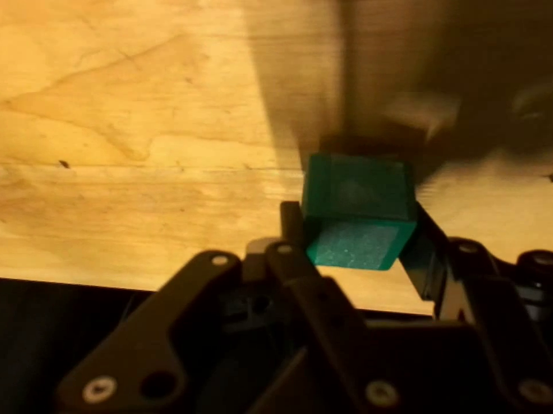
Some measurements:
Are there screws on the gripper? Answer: Yes, there are.
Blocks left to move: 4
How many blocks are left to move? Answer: There are 4 blocks left to move.
What's the z-distance of the green block at pixel <359, 186> from the camera? Report lengths in centimetres. Digits only. Answer: 15.0
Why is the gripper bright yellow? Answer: The gripper isn't yellow; it's black.
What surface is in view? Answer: A light wooden surface.
